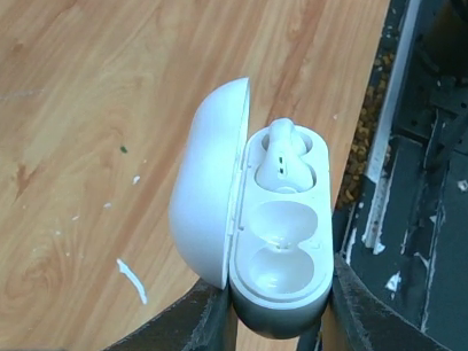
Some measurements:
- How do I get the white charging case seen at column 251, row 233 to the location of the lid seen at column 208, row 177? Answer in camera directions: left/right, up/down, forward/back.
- Left 0.9 cm, up 1.3 cm, back 1.0 cm
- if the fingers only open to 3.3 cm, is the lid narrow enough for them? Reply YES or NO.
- YES
